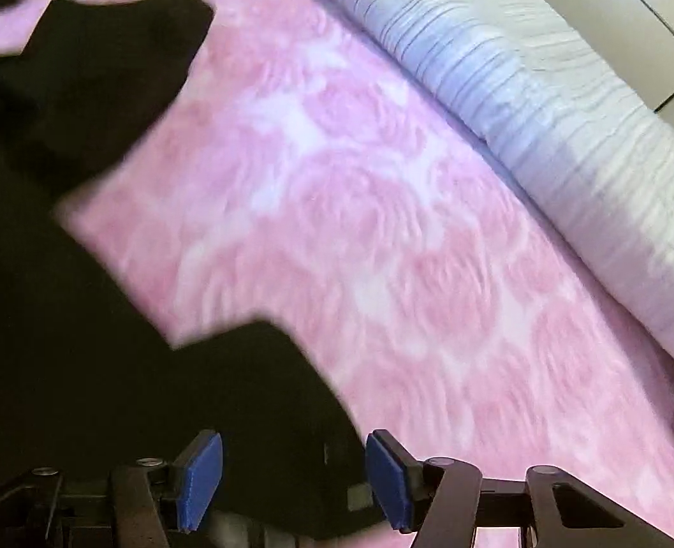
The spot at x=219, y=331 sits 27.4cm from the camera.
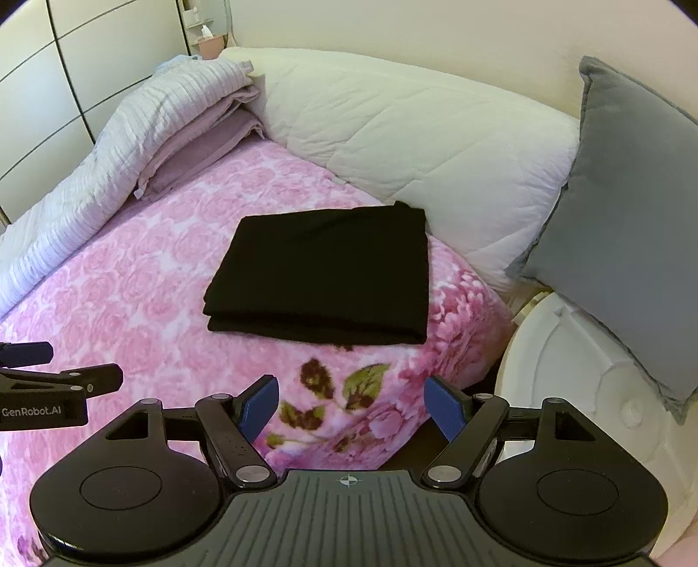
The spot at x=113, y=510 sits 3.9cm from the camera.
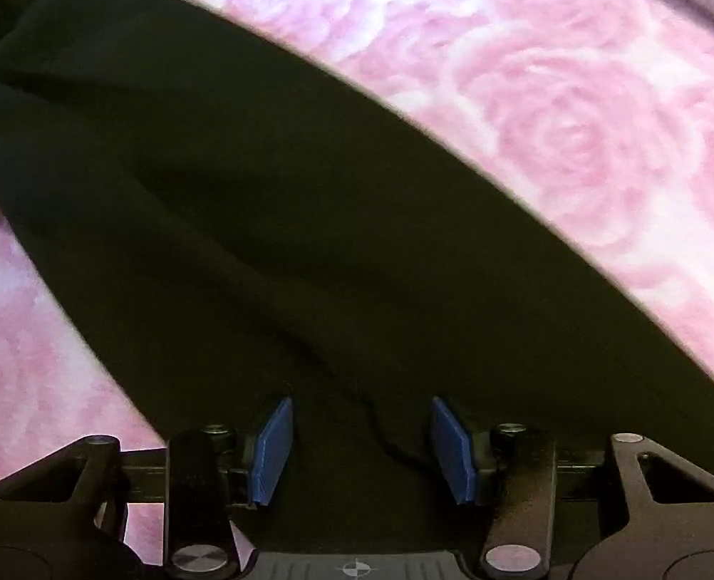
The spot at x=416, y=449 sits 14.7cm from the camera.
